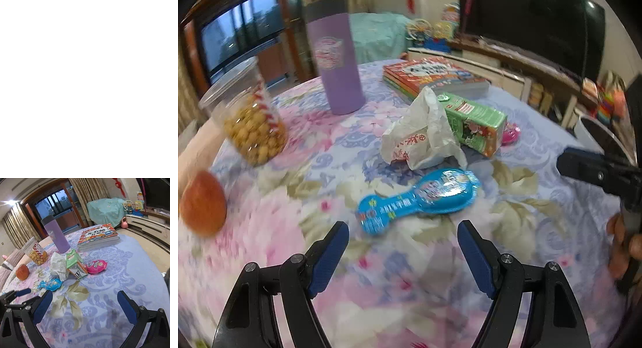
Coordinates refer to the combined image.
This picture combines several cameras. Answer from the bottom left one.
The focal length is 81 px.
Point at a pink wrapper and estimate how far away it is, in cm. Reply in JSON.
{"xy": [96, 266], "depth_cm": 19.5}
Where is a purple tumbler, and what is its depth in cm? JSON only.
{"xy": [56, 237], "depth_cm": 32.3}
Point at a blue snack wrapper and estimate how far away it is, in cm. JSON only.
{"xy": [51, 284], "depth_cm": 20.5}
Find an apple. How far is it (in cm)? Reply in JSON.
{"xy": [22, 272], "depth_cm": 33.9}
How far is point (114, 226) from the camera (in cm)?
141.8
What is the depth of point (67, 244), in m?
0.369
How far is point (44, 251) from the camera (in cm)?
40.4
